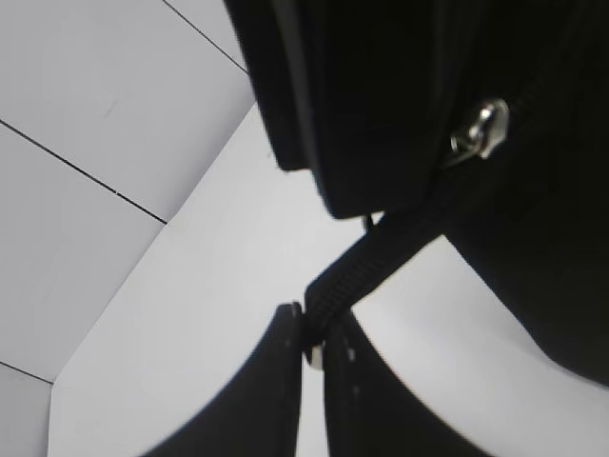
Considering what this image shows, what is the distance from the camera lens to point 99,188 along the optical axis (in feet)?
2.40

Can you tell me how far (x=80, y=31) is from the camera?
26.05 inches

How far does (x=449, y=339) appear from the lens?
278 mm

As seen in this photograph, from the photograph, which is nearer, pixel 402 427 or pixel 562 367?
pixel 402 427

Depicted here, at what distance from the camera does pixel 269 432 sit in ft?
0.22

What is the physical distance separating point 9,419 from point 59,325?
0.590ft

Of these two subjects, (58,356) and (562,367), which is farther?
(58,356)

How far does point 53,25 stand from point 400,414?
735mm

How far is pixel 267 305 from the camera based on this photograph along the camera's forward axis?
44.7 centimetres

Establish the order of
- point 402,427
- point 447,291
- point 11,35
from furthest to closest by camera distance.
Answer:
point 11,35
point 447,291
point 402,427

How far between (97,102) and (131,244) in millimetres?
232

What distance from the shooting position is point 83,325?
0.78 m

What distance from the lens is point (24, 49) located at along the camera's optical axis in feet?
2.08

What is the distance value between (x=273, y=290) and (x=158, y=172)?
0.40 metres

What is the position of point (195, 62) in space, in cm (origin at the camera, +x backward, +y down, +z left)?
(-75.1, -24.5, 17.8)

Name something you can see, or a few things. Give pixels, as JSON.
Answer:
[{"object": "zipper", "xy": [381, 262]}]

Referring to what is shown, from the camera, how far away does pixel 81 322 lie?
2.543ft

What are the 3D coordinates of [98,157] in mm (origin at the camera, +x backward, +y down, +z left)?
(-713, -87, 316)
